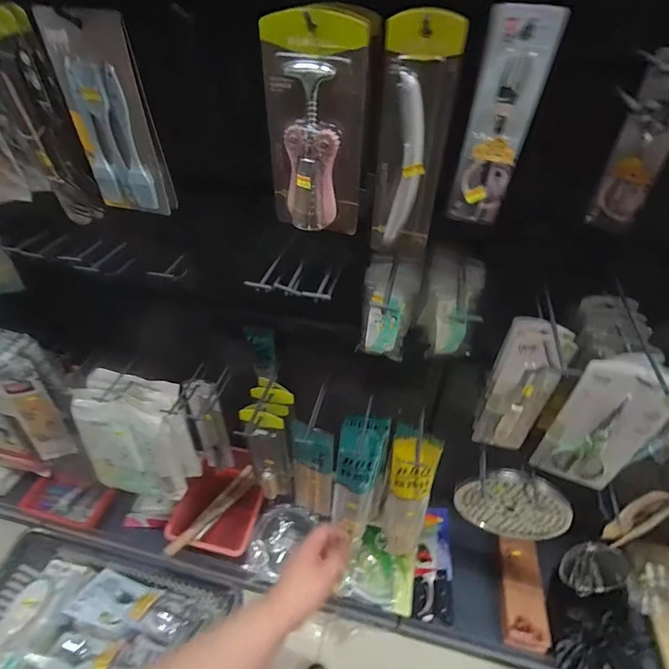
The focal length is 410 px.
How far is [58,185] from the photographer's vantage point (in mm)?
553

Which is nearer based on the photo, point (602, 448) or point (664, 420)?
point (664, 420)

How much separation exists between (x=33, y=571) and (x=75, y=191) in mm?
719

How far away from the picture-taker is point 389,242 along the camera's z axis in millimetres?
504

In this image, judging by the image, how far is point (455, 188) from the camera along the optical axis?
1.543 feet

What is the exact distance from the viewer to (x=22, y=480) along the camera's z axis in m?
1.375

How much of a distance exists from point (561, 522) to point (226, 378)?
0.735 metres

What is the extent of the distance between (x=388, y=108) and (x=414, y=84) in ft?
0.116

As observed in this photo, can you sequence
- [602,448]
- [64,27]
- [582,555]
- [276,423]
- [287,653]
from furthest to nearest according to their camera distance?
[287,653]
[582,555]
[276,423]
[602,448]
[64,27]

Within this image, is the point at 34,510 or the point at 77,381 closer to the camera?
the point at 77,381

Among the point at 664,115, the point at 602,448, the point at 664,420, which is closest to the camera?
the point at 664,115

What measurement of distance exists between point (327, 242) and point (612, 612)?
1.255 meters

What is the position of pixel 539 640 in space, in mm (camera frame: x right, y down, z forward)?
(530, 790, 1121)

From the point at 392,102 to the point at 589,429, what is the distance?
57.1 cm

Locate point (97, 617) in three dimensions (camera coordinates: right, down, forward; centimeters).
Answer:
(-41.9, 49.8, 74.5)

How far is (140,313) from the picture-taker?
106.3 centimetres

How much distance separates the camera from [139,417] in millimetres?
876

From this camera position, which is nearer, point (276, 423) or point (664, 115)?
point (664, 115)

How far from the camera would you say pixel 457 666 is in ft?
4.133

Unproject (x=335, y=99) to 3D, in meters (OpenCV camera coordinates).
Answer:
(0.001, -0.240, 0.411)

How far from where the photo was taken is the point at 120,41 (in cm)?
41.4

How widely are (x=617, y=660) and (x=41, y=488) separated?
1.629m

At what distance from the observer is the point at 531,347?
0.635 meters
